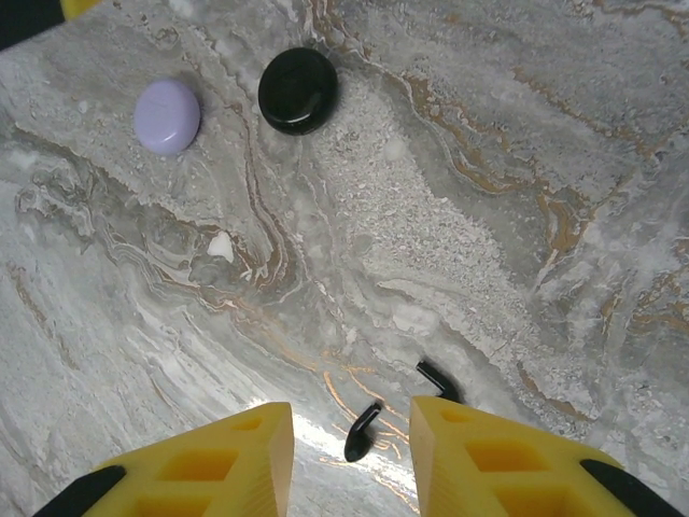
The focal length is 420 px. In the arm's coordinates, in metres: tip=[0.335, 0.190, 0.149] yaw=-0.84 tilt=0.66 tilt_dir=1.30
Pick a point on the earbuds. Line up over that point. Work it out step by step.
Earbuds: at (435, 377)
Spot straight below the gripper: (449, 349)
Offset right in the picture: about -0.006 m
Offset up in the picture: about -0.015 m
Picture right, in the arm's axes = (cos(yaw), sin(yaw)) = (cos(-0.84), sin(-0.84)) = (0.667, -0.745)
Picture up, in the arm's axes = (-sin(yaw), cos(yaw)) = (0.745, 0.667)
Move = offset right * picture right + offset up * picture up = -0.006 * (0.667, -0.745) + (-0.015) * (0.745, 0.667) = (-0.015, -0.006) m
New position = tip + move = (0.335, 0.190) + (-0.015, -0.006) = (0.320, 0.184) m
Length of the move = sqrt((-0.015)^2 + (-0.006)^2) = 0.016 m
Lined up before the move (within 0.02 m)? 0.016 < 0.02, so yes
